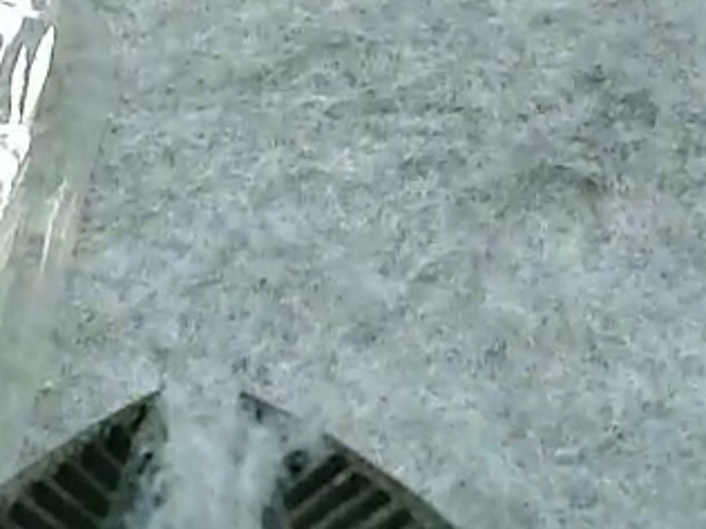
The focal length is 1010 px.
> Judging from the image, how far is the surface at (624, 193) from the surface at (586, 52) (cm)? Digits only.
3.3
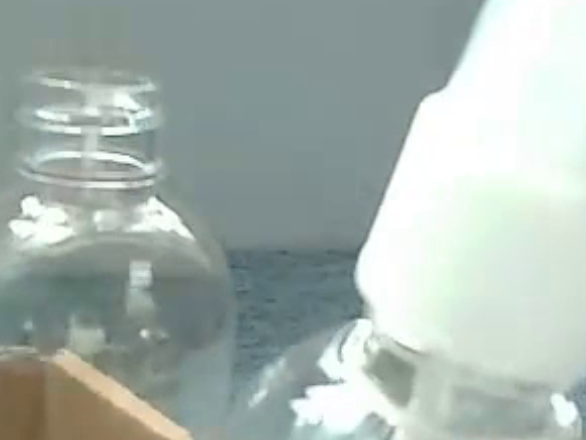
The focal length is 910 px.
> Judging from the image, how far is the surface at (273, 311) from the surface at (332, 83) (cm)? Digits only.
11.7
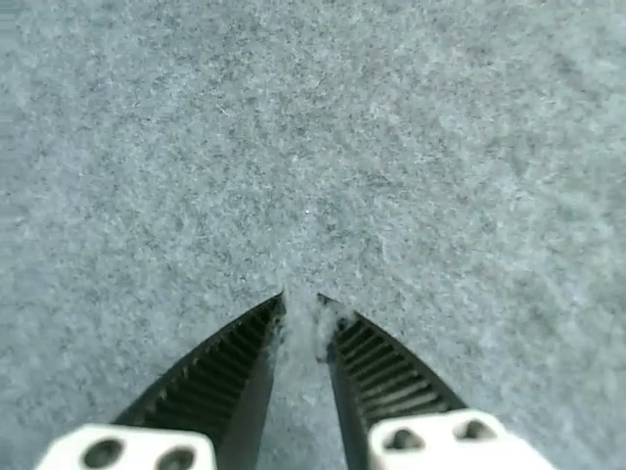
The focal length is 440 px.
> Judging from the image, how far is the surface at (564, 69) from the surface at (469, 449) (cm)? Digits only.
13.0
